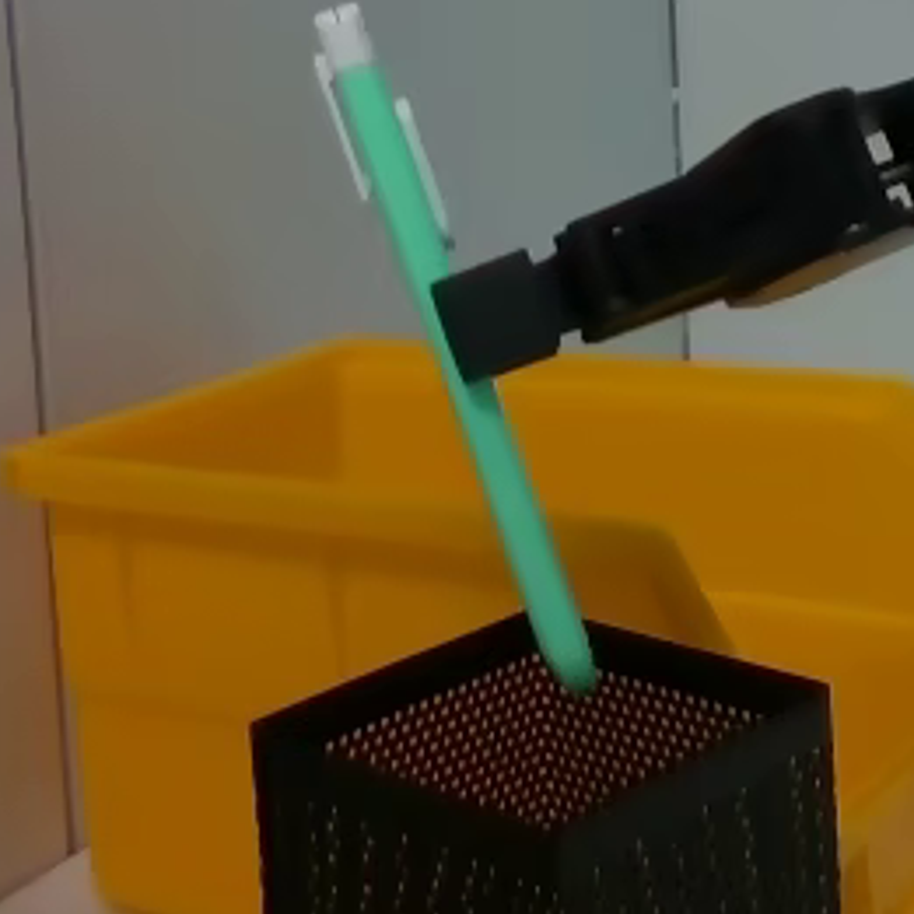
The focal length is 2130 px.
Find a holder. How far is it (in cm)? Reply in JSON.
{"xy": [558, 845], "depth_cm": 31.3}
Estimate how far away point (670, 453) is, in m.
0.571
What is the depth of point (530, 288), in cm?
36.4
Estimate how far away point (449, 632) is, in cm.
46.1
